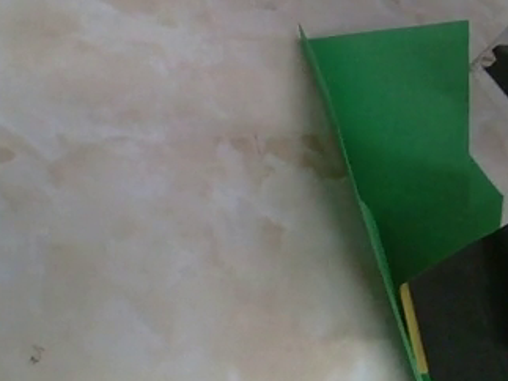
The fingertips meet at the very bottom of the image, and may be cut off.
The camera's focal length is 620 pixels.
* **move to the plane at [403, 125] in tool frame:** right: 6.5cm, down: 3.8cm and forward: 16.8cm
